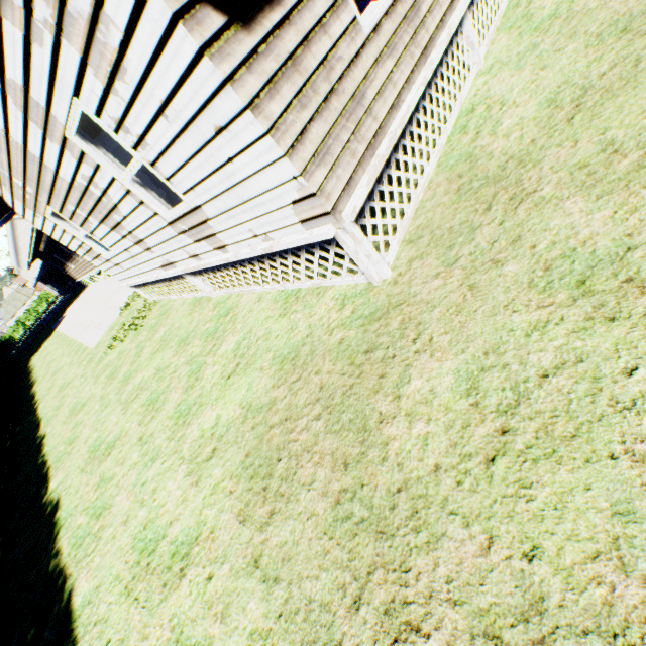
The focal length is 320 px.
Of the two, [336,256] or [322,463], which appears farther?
[336,256]

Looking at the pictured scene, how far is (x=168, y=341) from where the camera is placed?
26.5ft

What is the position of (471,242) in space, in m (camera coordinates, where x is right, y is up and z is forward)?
(1.67, 0.90, 3.62)

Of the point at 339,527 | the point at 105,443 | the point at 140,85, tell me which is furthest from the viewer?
the point at 105,443

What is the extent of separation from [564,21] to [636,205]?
4.53 meters

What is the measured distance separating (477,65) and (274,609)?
843 centimetres

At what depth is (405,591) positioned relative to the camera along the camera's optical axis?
219 cm

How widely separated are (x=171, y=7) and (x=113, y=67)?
109 centimetres

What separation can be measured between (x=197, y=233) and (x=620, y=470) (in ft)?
18.1

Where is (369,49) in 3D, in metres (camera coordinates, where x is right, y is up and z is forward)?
(0.55, 3.20, 3.79)

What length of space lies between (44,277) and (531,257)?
53.4 metres

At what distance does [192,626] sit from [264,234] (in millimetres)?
4287

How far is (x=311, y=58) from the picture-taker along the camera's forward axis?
3189 mm

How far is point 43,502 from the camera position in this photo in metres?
7.16

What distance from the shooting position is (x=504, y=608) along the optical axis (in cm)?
186

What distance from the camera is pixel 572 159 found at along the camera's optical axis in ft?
11.1

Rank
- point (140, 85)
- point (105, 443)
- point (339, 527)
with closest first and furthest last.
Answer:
point (339, 527) → point (140, 85) → point (105, 443)

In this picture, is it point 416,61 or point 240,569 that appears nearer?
point 240,569

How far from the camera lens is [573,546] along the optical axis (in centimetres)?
183

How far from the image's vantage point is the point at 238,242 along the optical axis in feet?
16.0

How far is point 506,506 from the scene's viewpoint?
2.11 metres

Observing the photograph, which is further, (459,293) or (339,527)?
(459,293)

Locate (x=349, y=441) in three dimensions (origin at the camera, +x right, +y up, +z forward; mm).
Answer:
(260, -1151, 3135)
